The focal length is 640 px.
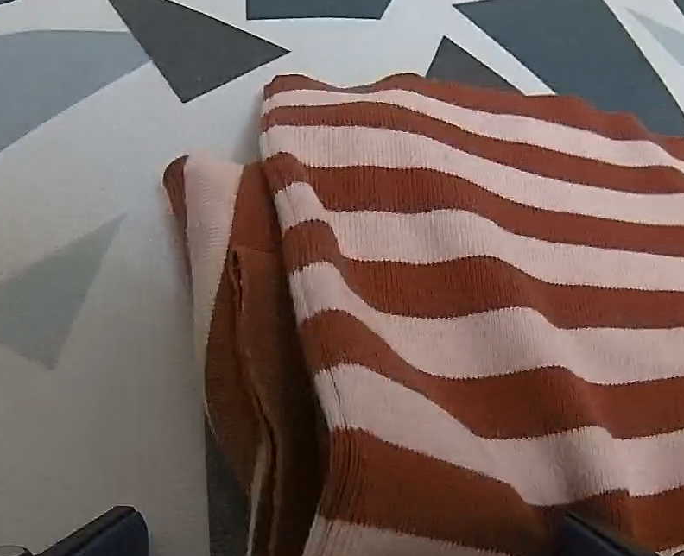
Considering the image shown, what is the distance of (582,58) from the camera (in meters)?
0.281

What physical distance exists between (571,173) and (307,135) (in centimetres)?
9.3

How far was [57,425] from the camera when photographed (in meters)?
0.159

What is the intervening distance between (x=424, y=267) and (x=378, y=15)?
0.522 feet

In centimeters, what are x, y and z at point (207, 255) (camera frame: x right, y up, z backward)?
(-3.7, 0.7, -17.6)

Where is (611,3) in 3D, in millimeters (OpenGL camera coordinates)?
(151, 162, -322)

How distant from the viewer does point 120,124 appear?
0.229 meters

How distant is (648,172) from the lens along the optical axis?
0.224 m

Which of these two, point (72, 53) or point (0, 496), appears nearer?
point (0, 496)

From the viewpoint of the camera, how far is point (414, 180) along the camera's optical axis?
0.641ft

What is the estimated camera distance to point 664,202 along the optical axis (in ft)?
0.702

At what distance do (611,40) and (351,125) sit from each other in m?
0.176

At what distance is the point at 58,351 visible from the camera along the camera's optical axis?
6.78 inches

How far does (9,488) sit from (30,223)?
9.2 centimetres

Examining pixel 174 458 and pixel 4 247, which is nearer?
pixel 174 458

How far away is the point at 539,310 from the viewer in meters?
0.173

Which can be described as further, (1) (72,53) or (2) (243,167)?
(1) (72,53)

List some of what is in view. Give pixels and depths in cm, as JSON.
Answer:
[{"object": "rust-and-pink striped knit sweater", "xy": [565, 328], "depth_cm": 17.3}]
